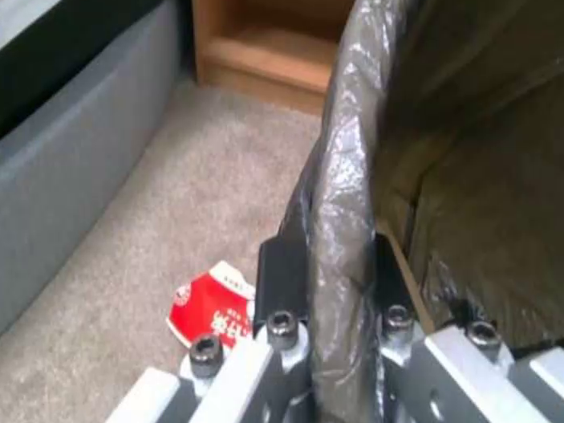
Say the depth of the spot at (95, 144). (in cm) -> Around 66.4 centimetres.
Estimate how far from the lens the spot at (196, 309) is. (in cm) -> Looks like 57.3 centimetres.
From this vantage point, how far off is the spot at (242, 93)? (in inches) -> Roughly 39.5 inches.
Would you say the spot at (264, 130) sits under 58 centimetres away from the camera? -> No.
